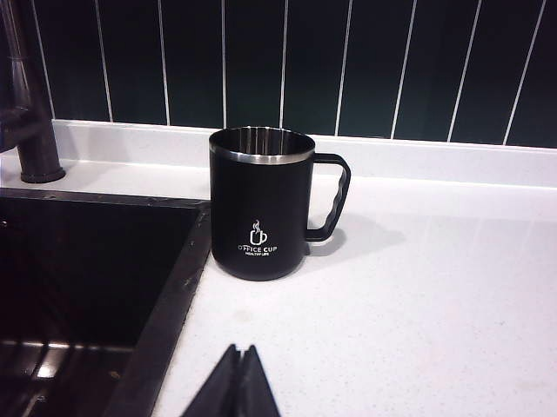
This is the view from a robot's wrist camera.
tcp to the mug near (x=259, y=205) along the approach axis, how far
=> 0.186 m ahead.
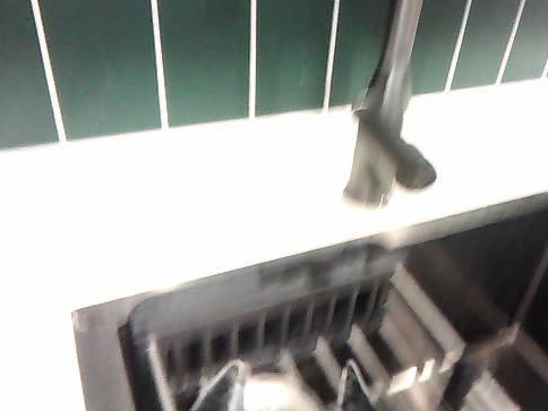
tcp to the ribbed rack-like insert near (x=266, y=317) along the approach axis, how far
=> 0.217 m ahead.
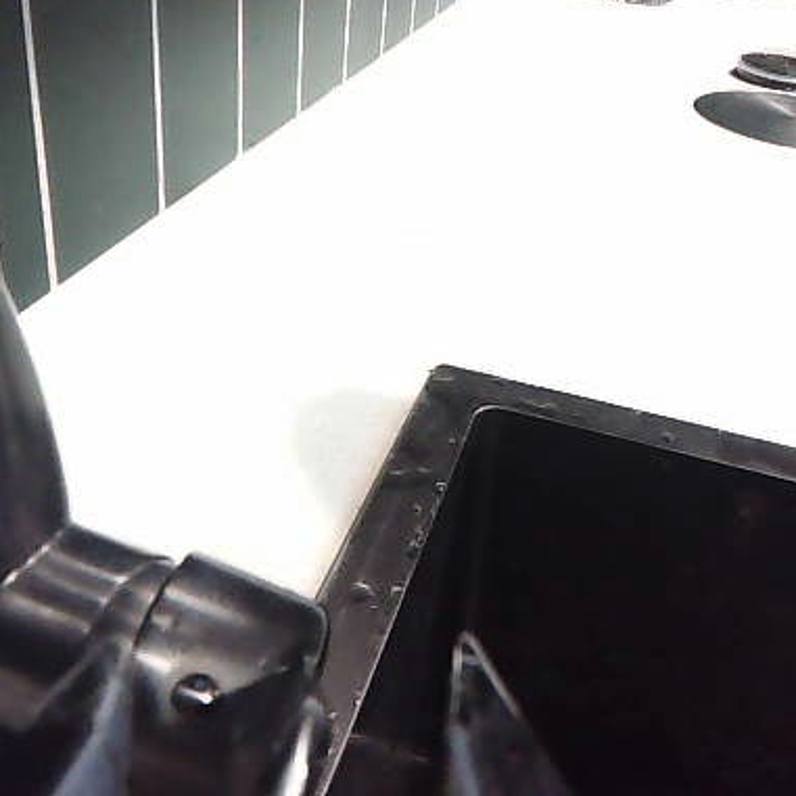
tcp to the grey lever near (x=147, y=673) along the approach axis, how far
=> 0.046 m ahead.
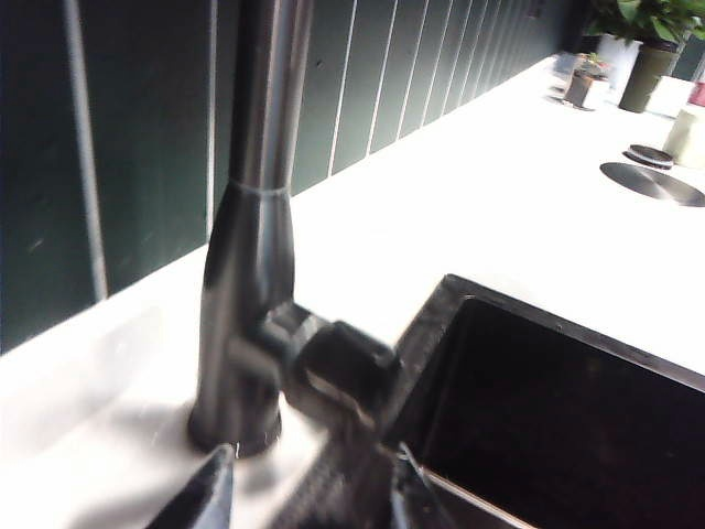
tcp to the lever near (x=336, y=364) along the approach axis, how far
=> 0.091 m ahead.
